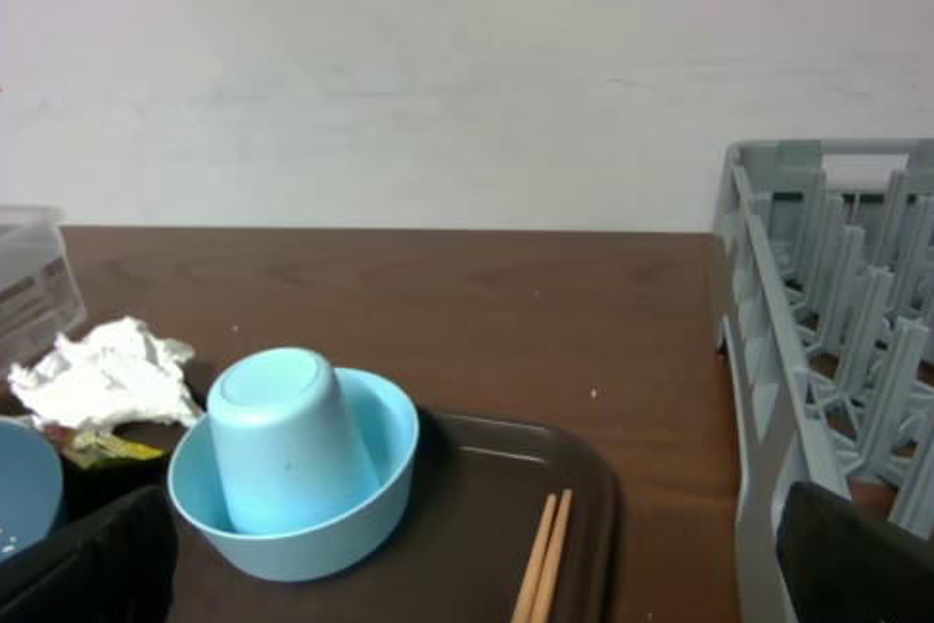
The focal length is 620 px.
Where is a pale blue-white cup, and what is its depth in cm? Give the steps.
Pixel: (296, 466)
Edges: (246, 359), (314, 524)
Apparent size = √((314 − 246)² + (524 − 359)²) = 178 px
Actual size ≈ 8.1 cm
Distance from the camera = focal length × actual size ÷ apparent size = 620 × 8.1 ÷ 178 = 28.2 cm
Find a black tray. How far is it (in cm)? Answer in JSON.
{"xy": [419, 602], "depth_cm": 27.4}
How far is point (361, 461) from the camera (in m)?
0.296
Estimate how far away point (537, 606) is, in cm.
26.3
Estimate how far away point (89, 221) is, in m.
0.749
